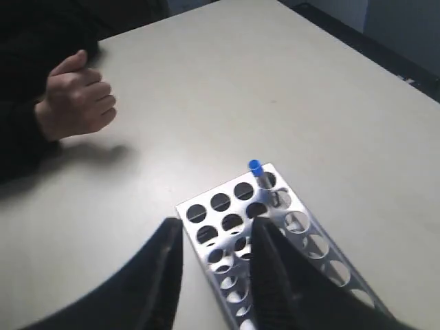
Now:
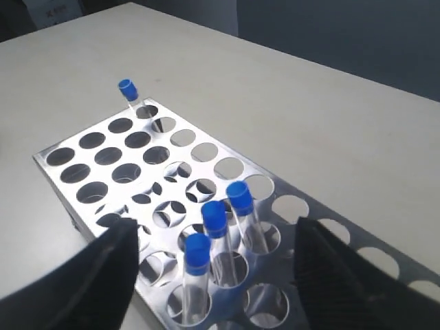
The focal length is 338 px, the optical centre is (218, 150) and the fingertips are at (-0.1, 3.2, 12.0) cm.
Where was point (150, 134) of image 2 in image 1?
[267, 207]
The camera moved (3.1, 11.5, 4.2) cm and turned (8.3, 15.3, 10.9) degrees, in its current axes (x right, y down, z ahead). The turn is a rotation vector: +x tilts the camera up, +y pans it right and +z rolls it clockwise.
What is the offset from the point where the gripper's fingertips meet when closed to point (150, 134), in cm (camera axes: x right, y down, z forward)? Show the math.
Match in image 1: (267, 207)
Lens distortion: small
Without the rotation = (267, 207) rotated by (-8.3, -15.3, -10.9) degrees = (192, 256)
Shift in y = 256 - 134 = 122 px
Pixels from centre = 256 - 150 = 106 px
Depth = (focal length * move down - pixels from centre * move ahead) / shift = (338 * 11.5 - 106 * 4.2) / 122 = (3887 - 445.2) / 122 = 3441.8 / 122 = 28.2 cm
Right of the camera = (x - centre x) * depth / focal length = (150 - 218) * 28.2 / 338 = -5.7 cm
Down from the camera = (y - centre y) * depth / focal length = (134 - 150) * 28.2 / 338 = -1.3 cm
Offset = (right, down, depth) - fingertips = (-5.7, -1.3, 28.2) - (-0.1, 3.2, 12.0) = (-5.6, -4.5, 16.2) cm
Is that point where the fingertips would close? no
